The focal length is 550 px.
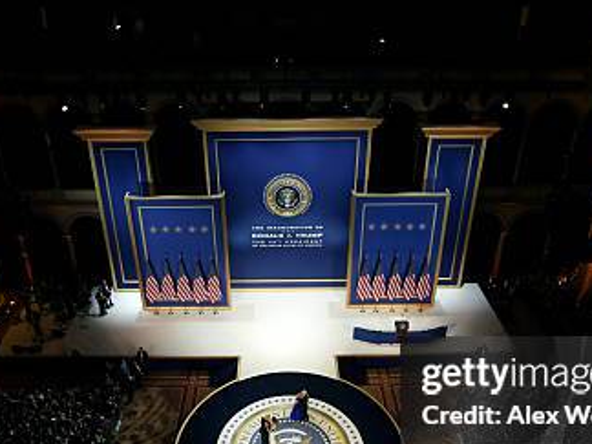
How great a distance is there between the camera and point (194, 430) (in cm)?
1089

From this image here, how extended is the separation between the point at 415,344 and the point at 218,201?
642cm

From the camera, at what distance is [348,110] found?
46.3 ft

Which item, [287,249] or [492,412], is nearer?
[492,412]

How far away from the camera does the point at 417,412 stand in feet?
40.6

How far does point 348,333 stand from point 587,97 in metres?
8.77

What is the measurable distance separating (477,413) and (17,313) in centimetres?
1249

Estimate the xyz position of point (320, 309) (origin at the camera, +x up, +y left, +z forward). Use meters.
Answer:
(-2.54, -0.71, 15.60)

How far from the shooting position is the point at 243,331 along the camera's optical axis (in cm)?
1476

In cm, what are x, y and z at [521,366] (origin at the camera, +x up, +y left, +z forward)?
(-339, -528, 1257)

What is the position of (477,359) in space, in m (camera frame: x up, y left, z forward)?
(-3.21, -4.24, 12.55)

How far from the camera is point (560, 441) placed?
10.3m

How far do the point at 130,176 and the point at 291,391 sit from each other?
7016 millimetres

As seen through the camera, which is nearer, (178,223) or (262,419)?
(262,419)

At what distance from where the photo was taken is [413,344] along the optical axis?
14.3 metres

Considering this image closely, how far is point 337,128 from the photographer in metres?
14.1

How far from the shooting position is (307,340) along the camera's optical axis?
1439 cm

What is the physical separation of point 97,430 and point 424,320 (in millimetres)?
8948

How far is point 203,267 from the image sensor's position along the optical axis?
15.1m

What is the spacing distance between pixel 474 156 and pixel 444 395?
6207 millimetres

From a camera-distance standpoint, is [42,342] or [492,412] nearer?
[492,412]
